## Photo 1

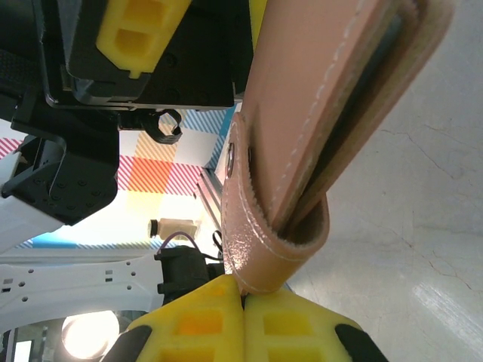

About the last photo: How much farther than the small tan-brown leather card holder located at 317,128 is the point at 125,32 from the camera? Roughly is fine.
3 cm.
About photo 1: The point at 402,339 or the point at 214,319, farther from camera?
The point at 402,339.
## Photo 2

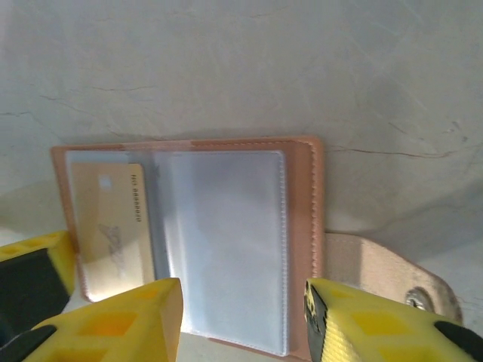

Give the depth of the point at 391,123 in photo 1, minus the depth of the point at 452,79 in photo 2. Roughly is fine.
19 cm.
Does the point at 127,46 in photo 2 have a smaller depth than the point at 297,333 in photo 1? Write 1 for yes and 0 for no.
0
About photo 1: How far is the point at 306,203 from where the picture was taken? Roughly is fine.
6 cm.
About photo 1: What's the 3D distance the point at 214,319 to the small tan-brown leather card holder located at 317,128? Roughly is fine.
5 cm.
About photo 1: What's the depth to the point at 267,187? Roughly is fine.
7 cm.
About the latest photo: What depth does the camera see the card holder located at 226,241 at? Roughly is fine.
15 cm.
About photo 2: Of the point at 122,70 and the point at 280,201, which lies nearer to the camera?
The point at 280,201.
